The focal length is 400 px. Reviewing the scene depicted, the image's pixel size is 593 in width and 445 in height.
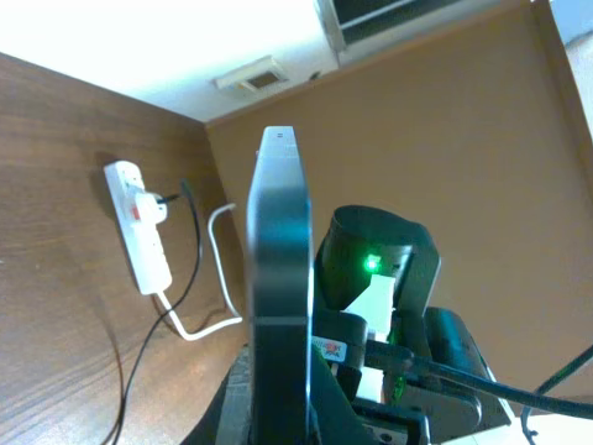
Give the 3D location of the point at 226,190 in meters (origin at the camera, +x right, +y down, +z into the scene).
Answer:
(-0.179, -0.080, 1.022)

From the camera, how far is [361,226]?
24.8cm

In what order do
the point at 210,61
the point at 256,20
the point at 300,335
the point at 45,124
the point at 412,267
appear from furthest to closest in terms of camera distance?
the point at 210,61 > the point at 256,20 > the point at 45,124 > the point at 412,267 > the point at 300,335

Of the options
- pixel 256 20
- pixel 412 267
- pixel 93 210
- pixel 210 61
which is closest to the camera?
pixel 412 267

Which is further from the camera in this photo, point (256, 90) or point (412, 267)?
point (256, 90)

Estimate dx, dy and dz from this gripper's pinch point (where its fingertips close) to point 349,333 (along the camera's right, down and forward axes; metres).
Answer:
(0.026, 0.012, 0.073)

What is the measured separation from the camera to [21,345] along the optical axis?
398 mm

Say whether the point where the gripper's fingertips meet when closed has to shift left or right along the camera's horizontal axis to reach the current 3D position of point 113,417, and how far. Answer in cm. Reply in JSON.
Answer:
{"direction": "left", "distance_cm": 22.2}

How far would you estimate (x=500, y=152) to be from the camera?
2.847ft

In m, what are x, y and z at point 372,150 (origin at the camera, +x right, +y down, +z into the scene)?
(0.175, -0.167, 0.935)

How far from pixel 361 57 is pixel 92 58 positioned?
59.4 cm

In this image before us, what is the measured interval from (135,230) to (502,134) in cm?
76.0

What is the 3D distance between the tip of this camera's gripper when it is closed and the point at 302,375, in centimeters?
3.3

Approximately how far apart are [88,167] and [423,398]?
528 millimetres

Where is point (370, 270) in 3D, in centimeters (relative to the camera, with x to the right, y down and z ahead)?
(4.3, 2.8, 23.7)

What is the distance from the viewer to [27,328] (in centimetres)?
41.0

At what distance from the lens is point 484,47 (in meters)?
0.87

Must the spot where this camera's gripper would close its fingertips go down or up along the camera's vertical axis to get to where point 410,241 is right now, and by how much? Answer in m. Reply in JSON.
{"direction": "up", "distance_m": 0.022}

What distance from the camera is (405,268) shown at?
0.805 ft

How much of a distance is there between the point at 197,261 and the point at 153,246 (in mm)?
161

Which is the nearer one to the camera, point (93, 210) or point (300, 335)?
point (300, 335)

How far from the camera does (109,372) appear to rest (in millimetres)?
498

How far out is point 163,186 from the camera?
2.462 feet

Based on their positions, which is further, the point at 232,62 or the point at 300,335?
the point at 232,62

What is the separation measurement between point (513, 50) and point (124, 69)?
774 mm

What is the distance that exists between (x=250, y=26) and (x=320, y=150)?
0.40 meters

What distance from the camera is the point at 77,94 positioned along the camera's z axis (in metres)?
0.59
